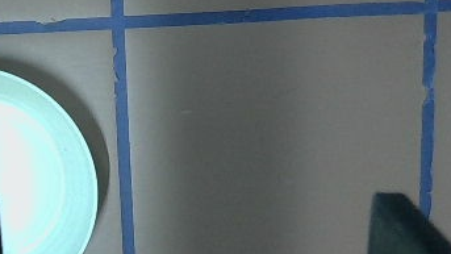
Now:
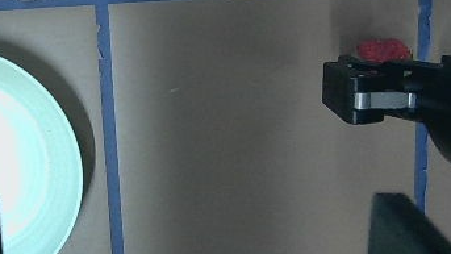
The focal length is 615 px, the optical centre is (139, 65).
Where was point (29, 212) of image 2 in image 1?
[45, 229]
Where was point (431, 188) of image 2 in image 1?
[436, 210]
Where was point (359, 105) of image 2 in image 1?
moved
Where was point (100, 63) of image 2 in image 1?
[116, 86]
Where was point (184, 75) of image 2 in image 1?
[197, 98]
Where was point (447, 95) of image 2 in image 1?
moved
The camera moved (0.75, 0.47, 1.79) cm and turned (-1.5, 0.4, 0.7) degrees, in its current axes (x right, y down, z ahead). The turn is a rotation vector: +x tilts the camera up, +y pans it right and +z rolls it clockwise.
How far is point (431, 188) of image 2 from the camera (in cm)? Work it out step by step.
Same point in image 1: (436, 210)
Lens distortion: small
Corrected for the turn = (436, 210) rotated by (1.5, -0.4, -0.7) degrees = (431, 189)
Disparity in y = 189 - 188 = 1 px, too small to triangulate
Depth by eye ≈ 46.9 cm
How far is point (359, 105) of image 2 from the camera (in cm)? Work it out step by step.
Same point in image 1: it moved, so can't triangulate
Depth by eye ≈ 33.0 cm
